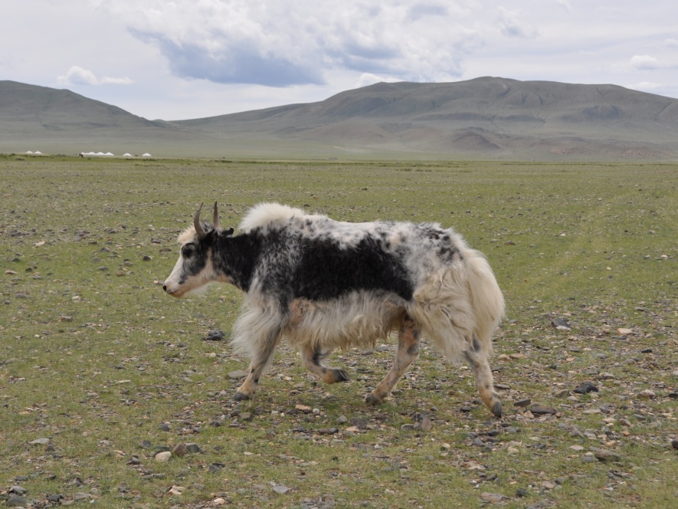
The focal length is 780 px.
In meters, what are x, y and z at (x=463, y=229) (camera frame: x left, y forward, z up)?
(-3.26, 20.32, 0.65)

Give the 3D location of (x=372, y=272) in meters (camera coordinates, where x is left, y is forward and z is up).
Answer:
(-0.34, 7.77, -0.18)

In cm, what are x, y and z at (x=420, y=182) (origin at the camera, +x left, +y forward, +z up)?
(-381, 3656, 340)

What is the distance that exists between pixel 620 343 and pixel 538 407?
2.96m

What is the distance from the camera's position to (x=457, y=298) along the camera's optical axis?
296 inches

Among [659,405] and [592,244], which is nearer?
[659,405]

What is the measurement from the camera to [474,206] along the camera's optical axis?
25.1 metres

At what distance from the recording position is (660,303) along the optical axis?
12161 millimetres

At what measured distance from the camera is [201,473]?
5982mm

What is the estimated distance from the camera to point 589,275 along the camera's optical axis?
1476cm

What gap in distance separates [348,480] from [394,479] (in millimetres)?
348

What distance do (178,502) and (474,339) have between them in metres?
3.42

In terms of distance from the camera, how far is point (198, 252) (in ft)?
29.2

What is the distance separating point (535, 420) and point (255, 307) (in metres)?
3.09

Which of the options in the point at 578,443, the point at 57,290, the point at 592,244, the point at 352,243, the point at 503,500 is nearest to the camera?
the point at 503,500

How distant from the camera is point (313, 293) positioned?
8018 mm

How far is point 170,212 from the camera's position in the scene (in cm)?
2228

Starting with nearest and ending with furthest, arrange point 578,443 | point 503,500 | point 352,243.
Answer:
point 503,500 < point 578,443 < point 352,243

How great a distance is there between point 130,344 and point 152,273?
15.9 feet

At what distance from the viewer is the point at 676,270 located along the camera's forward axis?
49.2ft

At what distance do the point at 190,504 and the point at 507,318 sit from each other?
694 cm

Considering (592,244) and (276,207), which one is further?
(592,244)

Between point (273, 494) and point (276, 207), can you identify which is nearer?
point (273, 494)
